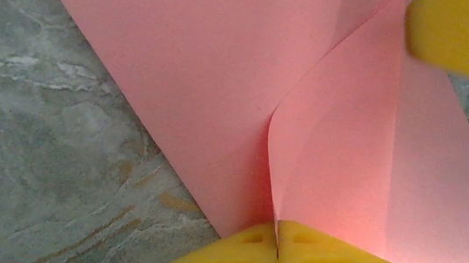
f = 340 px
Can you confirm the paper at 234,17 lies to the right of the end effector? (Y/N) N
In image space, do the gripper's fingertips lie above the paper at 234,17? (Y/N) N
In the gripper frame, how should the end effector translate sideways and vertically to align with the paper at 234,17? 1.1cm to the left and 5.6cm up
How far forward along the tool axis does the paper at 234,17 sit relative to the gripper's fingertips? 2.3cm
